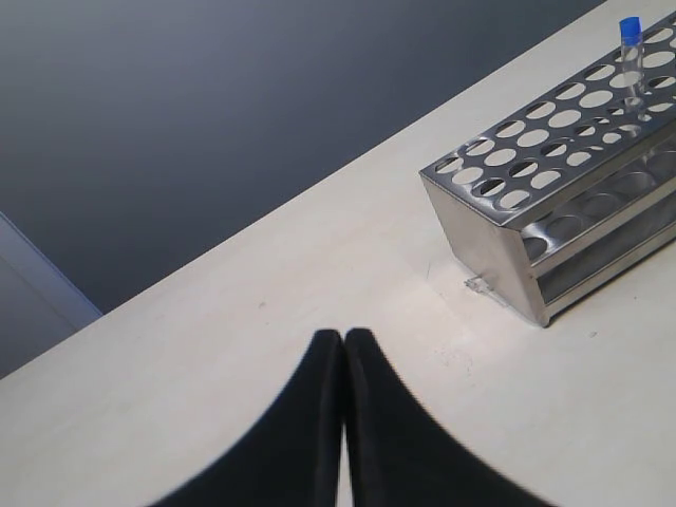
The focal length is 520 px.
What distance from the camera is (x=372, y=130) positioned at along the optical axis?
107.5 cm

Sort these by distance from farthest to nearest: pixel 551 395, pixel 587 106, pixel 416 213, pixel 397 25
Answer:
1. pixel 397 25
2. pixel 416 213
3. pixel 587 106
4. pixel 551 395

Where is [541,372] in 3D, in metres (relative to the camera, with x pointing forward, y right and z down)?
(0.320, 0.125, 0.087)

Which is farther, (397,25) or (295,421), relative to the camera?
(397,25)

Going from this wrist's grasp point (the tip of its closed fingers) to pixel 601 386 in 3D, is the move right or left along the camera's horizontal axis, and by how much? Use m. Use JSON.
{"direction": "right", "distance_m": 0.147}

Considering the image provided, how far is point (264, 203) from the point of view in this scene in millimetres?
1088

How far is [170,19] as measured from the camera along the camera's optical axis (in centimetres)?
92.5

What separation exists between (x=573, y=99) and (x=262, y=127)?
28.04 inches

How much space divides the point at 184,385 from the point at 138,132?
2.086ft

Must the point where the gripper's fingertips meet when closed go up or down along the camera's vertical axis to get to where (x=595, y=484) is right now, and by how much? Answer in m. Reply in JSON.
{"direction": "down", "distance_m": 0.091}

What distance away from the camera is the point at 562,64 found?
640 millimetres

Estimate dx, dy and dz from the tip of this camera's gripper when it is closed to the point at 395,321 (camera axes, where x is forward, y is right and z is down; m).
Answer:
(0.301, 0.047, 0.042)

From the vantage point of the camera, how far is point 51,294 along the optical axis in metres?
1.023

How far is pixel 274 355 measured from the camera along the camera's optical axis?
46.2cm

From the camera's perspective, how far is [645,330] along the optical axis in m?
0.310

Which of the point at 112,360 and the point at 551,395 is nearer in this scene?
the point at 551,395

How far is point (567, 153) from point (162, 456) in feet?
1.261

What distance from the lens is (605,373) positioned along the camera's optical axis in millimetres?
299

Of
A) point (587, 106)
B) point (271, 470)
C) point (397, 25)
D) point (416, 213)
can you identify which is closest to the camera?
point (271, 470)

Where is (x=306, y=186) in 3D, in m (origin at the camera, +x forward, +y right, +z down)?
(1.095, -0.062, -0.092)

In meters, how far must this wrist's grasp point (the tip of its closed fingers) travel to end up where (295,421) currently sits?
0.042

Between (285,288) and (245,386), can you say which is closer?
(245,386)

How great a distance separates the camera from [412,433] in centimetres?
7.6

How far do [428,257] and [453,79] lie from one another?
0.704m

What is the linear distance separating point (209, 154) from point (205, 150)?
1.1 cm

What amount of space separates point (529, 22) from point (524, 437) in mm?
970

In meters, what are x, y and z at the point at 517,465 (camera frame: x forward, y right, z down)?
(0.280, 0.097, 0.126)
